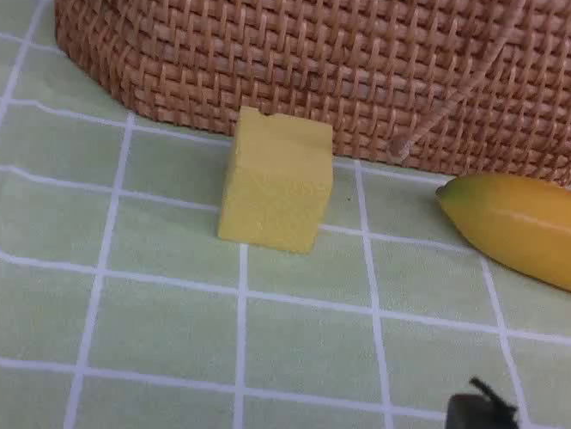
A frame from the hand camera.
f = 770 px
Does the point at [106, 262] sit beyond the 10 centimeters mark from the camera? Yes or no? Yes
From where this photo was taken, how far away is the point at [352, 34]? About 28.6 centimeters
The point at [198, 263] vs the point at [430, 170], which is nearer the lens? The point at [198, 263]
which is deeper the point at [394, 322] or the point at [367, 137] The point at [367, 137]
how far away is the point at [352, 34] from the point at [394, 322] About 10.5 centimeters
